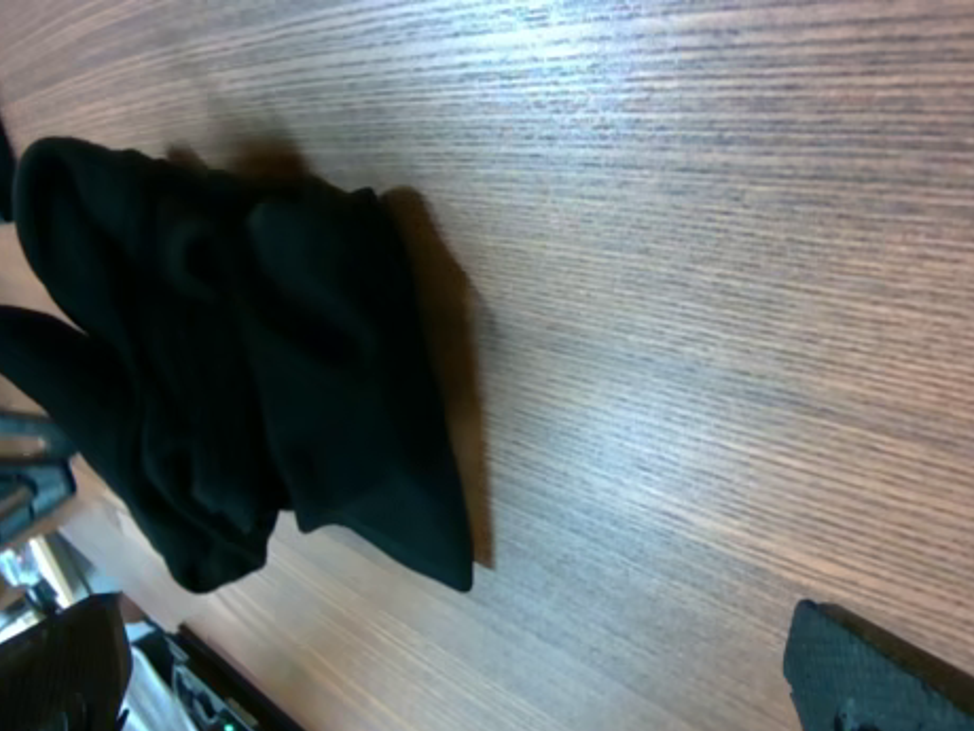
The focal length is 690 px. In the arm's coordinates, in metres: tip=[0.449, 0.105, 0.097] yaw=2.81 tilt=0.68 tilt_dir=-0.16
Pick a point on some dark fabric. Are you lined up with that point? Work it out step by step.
Dark fabric: at (240, 395)
Where the gripper would land if lowered vertically: (746, 348)
Offset right in the picture ≈ -0.153 m
Offset up in the picture ≈ -0.051 m
Picture right, in the arm's axes = (cos(yaw), sin(yaw)) = (cos(2.81), sin(2.81)) = (-0.946, 0.326)
Picture up, in the arm's axes = (-sin(yaw), cos(yaw)) = (-0.326, -0.946)
Move = offset right × picture right + offset up × picture up = -0.153 × (-0.946, 0.326) + (-0.051) × (-0.326, -0.946) = (0.161, -0.002) m
Goal = tip + move = (0.449, 0.105) + (0.161, -0.002) = (0.610, 0.103) m
Distance to move = √(0.161² + (-0.002)²) = 0.161 m
Lined up (within 0.02 m)? 0.161 ≥ 0.02, so no
